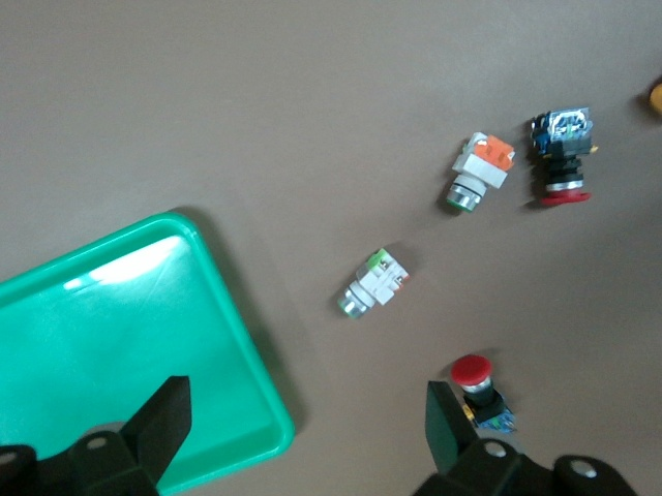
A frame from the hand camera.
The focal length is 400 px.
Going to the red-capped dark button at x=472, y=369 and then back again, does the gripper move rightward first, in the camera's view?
Yes.
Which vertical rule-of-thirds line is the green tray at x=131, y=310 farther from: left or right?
Right.
